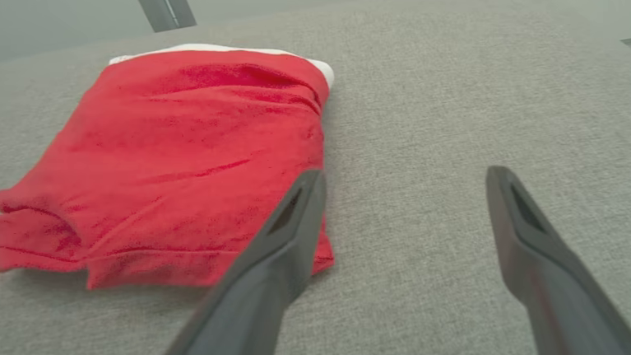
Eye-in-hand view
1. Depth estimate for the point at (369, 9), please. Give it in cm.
37.3 centimetres.
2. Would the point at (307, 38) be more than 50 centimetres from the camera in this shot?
No.
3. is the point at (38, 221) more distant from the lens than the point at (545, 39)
No.
